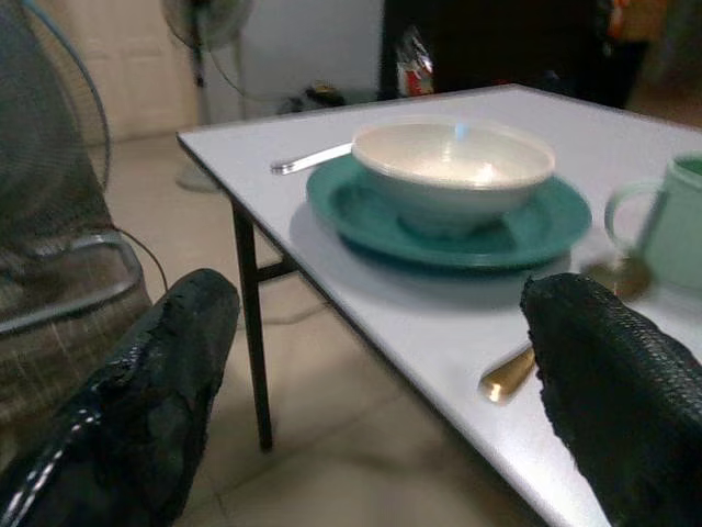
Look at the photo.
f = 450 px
[request] Depth difference? the spot at pixel (699, 273) vs. the gold spoon at (510, 377).
[reply] approximately 54 mm
[request] please estimate depth for the spot at pixel (404, 388)
[reply] approximately 254 mm
[request] What depth does the camera see the spot at pixel (2, 298) at?
[reply] approximately 691 mm
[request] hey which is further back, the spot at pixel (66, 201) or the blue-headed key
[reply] No blue-headed key in view, so I can't say.
